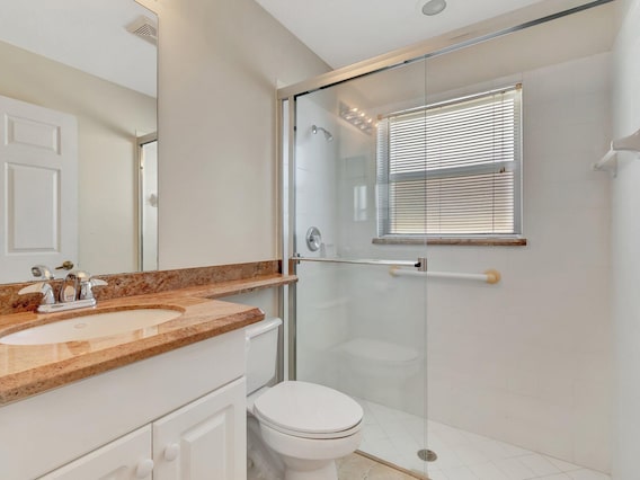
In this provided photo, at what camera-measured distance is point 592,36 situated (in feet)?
5.47

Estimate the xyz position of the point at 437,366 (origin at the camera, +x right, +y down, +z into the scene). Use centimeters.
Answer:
(74, 80, 210)

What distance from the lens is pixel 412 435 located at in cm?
178

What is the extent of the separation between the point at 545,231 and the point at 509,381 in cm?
86

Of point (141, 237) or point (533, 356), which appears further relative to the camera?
point (533, 356)

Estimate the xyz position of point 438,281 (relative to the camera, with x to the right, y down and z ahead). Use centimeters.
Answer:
(75, 26, 208)

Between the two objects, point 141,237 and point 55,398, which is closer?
point 55,398

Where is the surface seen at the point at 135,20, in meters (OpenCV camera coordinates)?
(-0.70, -0.84, 1.25)

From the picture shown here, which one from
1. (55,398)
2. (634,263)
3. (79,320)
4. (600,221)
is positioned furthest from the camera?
(600,221)

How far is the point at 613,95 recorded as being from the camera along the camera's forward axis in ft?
5.18

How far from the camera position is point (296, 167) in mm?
1960

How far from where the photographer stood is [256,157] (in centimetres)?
180

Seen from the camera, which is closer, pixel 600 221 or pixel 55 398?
pixel 55 398

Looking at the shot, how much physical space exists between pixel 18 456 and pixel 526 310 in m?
2.09

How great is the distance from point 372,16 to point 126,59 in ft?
4.31

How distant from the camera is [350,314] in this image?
6.51 ft

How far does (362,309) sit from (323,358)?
15.3 inches

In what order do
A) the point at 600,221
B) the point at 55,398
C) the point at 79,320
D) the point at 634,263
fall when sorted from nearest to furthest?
1. the point at 55,398
2. the point at 79,320
3. the point at 634,263
4. the point at 600,221

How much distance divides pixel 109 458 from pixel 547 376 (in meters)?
2.02

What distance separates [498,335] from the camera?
6.27 feet

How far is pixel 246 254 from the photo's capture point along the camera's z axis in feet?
5.66

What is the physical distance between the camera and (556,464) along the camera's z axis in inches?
67.8

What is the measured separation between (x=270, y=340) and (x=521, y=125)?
5.86ft
